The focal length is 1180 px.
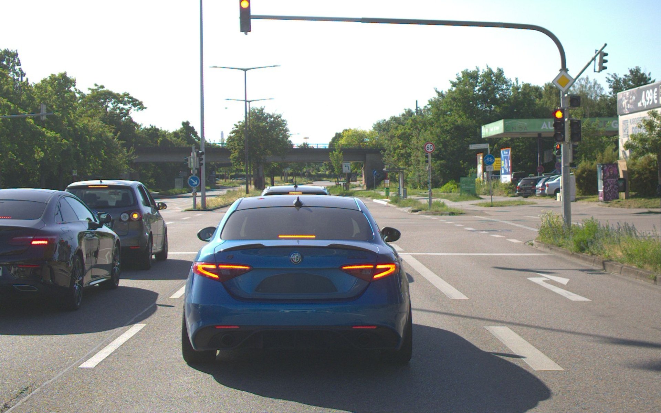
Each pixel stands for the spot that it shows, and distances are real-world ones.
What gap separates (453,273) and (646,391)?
36.3ft

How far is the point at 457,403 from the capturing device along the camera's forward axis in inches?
326

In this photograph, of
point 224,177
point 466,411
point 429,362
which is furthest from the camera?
point 224,177

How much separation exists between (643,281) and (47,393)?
12.7 metres

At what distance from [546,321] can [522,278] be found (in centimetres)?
609

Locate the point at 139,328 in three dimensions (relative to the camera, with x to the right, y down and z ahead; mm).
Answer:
(-1946, 1297, 12174)

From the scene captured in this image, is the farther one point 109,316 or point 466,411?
point 109,316

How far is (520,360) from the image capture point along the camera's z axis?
10.3 metres

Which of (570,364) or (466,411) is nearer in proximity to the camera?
(466,411)

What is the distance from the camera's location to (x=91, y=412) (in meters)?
7.87

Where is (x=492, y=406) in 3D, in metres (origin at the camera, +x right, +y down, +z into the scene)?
(1.13, 1.39, 8.12)

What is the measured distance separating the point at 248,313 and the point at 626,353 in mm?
3893

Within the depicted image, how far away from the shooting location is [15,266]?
13.0 metres

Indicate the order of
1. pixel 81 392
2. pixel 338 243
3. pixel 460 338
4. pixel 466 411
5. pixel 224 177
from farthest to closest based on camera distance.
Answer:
pixel 224 177
pixel 460 338
pixel 338 243
pixel 81 392
pixel 466 411

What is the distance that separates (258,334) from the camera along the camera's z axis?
898 cm

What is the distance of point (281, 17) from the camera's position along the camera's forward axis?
29.1 m

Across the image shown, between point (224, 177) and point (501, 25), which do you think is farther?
point (224, 177)

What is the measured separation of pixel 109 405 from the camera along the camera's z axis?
8.16 m

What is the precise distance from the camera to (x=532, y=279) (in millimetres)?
19358

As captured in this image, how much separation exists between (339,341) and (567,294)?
8413mm

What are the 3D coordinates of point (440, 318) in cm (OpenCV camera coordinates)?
(126, 131, 1333)

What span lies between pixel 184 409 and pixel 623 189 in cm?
5433

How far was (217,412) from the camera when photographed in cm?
793
